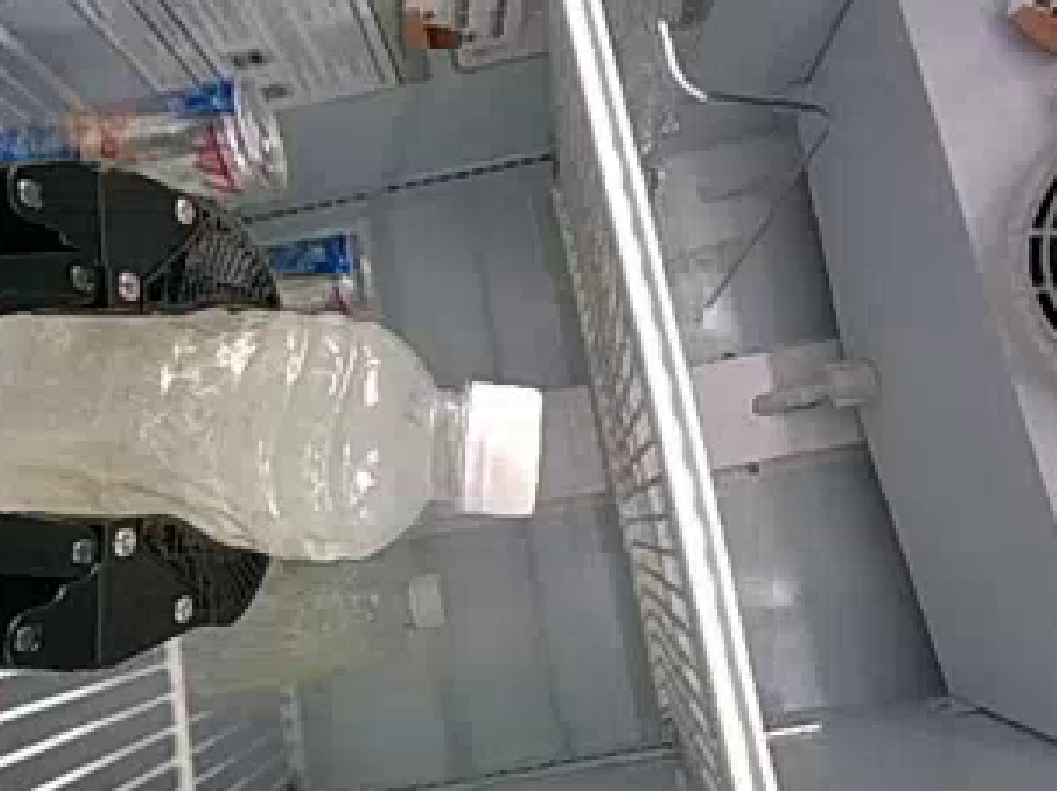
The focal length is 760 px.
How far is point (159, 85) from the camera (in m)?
0.449
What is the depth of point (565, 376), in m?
0.625
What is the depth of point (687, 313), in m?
0.608
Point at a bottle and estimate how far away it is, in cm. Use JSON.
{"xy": [306, 428], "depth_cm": 14.8}
